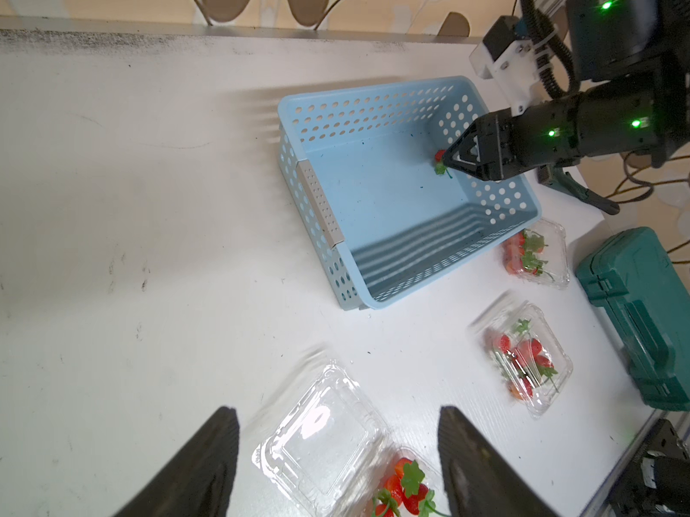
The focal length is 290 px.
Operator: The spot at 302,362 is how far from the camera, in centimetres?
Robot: Around 29.3 cm.
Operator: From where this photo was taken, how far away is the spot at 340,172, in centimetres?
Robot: Somewhere near 37.7 cm.
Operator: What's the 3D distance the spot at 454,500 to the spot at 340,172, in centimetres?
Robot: Estimated: 34.1 cm.
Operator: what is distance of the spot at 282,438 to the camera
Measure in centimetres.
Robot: Close to 26.8 cm.
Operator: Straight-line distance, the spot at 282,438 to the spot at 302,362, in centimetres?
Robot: Close to 6.5 cm.
